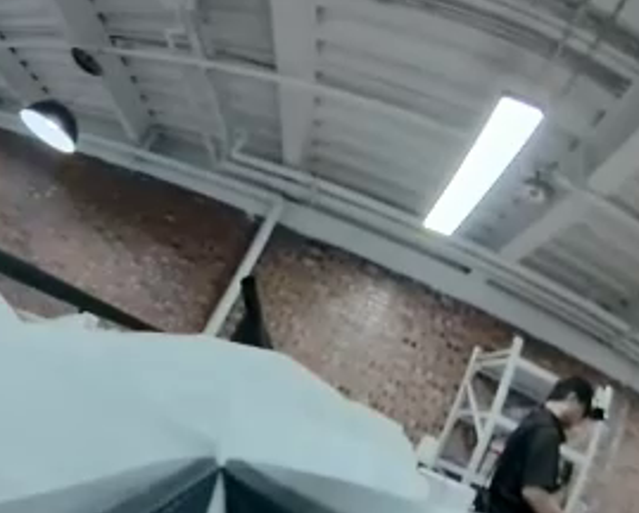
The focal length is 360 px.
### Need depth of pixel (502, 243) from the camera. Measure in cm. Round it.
282 cm, roughly.

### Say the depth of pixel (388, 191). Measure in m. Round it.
Approximately 3.32 m.

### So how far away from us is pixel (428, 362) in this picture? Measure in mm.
3055 mm.

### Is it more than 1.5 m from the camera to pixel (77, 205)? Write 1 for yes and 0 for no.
1

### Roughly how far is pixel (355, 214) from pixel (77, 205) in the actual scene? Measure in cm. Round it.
The distance is about 295 cm.

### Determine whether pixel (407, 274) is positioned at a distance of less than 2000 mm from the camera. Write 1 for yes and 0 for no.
0

